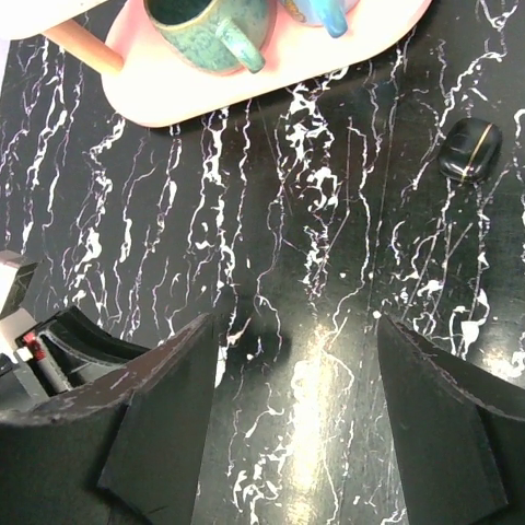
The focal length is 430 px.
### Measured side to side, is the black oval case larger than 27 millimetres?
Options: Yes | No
Yes

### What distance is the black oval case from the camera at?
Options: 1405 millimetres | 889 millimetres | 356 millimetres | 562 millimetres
356 millimetres

